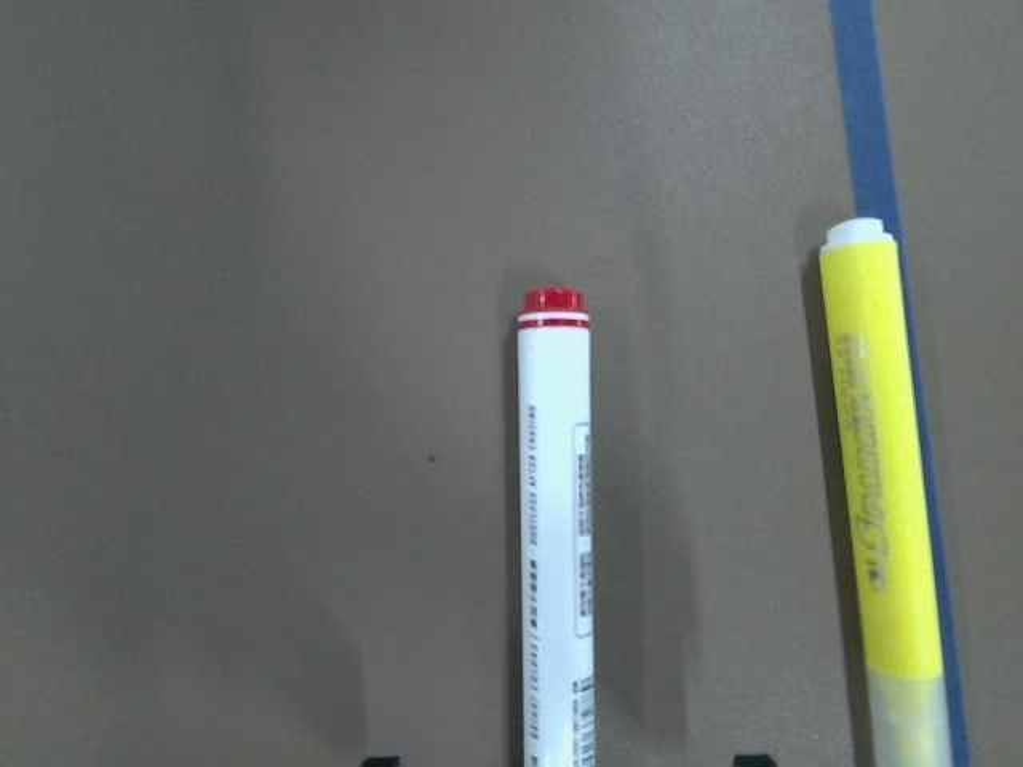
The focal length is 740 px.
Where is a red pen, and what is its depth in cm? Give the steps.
Pixel: (555, 529)
Edge pixels: (519, 528), (591, 526)
Span in pixels = √((591 - 519)² + (528 - 526)²) = 72 px
Real span ≈ 1.5 cm
Distance = focal length · real span / span in pixels = 740 · 1.5 / 72 = 15.4 cm
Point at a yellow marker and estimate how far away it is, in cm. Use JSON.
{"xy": [884, 494], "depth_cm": 15.3}
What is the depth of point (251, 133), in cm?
17.2
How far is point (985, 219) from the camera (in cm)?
16.9
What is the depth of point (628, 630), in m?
0.165
